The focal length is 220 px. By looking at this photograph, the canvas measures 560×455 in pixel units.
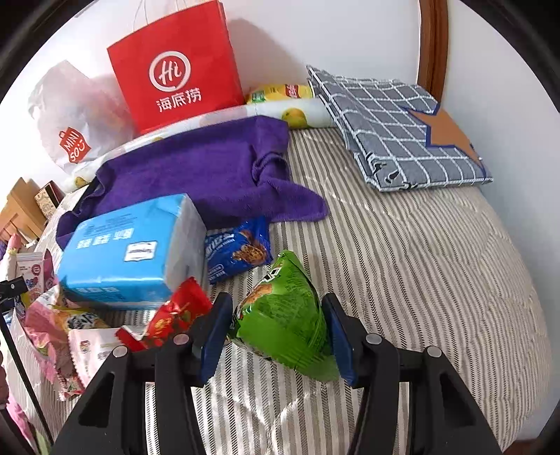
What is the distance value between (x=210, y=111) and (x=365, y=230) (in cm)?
34.3

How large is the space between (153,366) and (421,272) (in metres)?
0.202

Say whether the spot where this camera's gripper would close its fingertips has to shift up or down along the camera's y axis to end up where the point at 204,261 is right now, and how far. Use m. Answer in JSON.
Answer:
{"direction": "up", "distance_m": 0.020}

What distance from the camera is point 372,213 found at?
20.6cm

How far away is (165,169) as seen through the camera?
0.296m

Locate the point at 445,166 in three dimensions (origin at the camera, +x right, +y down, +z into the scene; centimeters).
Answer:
(22.4, -10.2, 20.7)

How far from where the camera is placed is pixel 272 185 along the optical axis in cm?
18.9

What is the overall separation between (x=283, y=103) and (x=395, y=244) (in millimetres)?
290

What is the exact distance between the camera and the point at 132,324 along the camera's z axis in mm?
154

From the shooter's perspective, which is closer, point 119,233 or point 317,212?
point 119,233

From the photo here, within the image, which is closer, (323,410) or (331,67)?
(323,410)

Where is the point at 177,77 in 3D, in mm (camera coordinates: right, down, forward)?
(-176, -295, 267)

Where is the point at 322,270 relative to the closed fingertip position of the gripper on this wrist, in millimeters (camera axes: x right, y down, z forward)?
(36, -14, 43)

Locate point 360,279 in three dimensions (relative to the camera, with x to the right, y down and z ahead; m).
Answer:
(0.068, 0.030, 0.164)

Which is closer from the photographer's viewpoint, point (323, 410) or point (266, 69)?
point (323, 410)

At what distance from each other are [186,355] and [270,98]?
0.431 m

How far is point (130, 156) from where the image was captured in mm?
313

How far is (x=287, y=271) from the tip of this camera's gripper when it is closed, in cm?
3.2

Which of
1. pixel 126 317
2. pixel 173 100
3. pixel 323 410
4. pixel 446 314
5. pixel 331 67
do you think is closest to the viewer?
pixel 323 410

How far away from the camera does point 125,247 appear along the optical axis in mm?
130

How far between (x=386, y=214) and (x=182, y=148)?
0.327 metres

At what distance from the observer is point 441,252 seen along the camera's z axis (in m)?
0.168

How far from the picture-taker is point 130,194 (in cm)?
27.4

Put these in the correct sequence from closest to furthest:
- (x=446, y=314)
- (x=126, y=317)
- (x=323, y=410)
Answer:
(x=323, y=410)
(x=446, y=314)
(x=126, y=317)

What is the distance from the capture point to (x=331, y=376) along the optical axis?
0.101 m

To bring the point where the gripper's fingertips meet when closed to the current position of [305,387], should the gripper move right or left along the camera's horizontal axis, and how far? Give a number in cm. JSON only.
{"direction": "right", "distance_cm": 1.8}

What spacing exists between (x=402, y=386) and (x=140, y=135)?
23.69 inches
